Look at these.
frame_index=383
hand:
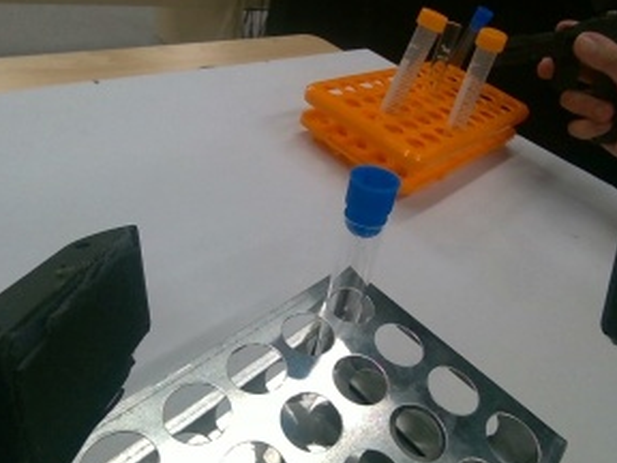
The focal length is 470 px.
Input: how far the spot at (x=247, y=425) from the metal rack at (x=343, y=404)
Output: about 3.1 centimeters
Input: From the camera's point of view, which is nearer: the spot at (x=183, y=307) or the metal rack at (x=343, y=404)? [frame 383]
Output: the metal rack at (x=343, y=404)
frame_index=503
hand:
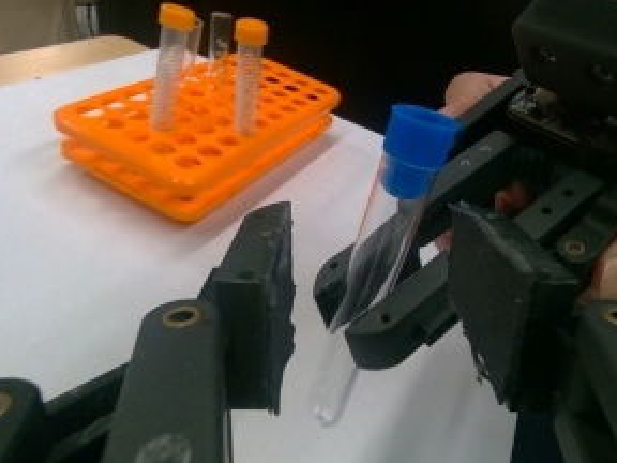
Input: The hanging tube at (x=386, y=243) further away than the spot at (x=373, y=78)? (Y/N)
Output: N
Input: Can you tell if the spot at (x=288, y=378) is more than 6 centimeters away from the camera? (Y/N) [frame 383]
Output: Y
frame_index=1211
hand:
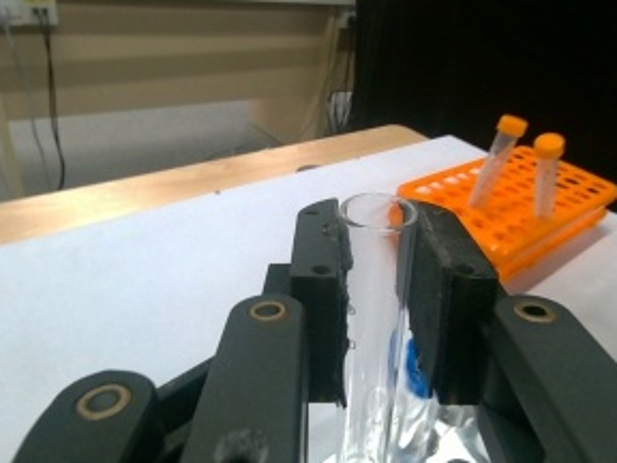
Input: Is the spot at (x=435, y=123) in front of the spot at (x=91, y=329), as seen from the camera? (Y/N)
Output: N
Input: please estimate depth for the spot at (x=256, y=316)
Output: about 7.3 centimeters
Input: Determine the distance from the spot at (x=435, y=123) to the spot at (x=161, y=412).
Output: about 149.6 centimeters
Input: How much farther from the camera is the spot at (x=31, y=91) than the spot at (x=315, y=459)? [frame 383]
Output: about 24.5 centimeters
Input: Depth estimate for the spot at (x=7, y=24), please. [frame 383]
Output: about 149.4 centimeters
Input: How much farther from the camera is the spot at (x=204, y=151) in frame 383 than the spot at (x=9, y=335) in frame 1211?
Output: 6.7 centimeters
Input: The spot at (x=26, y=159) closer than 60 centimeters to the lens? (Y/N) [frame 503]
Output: Y
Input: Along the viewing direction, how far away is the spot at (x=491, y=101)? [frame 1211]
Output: about 127.2 centimeters
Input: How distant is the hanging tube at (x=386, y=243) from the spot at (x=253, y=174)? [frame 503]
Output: about 26.8 centimeters
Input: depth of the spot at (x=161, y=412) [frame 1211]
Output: about 6.4 centimeters
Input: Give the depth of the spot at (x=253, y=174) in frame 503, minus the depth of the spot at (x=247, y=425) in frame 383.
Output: 24.5 centimeters
